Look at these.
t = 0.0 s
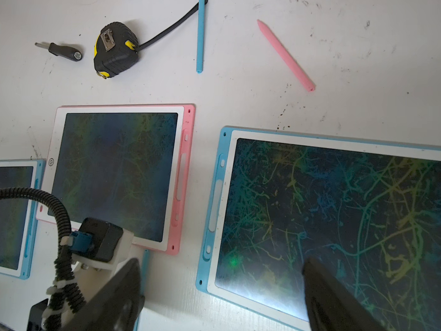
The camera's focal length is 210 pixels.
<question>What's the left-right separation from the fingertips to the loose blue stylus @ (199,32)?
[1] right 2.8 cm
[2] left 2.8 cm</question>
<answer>[2]</answer>
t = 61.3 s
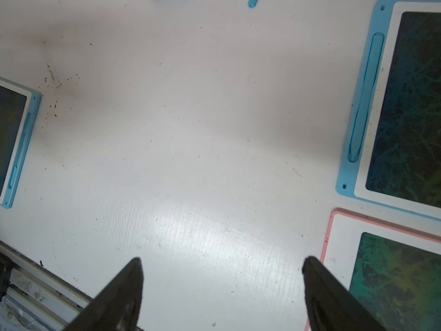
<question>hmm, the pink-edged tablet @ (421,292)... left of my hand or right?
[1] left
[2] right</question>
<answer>[2]</answer>
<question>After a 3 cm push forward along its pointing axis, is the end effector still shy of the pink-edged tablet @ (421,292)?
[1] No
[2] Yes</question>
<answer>[2]</answer>
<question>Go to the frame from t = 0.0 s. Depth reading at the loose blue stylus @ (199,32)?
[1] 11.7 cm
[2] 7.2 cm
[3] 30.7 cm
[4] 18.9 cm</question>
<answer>[3]</answer>
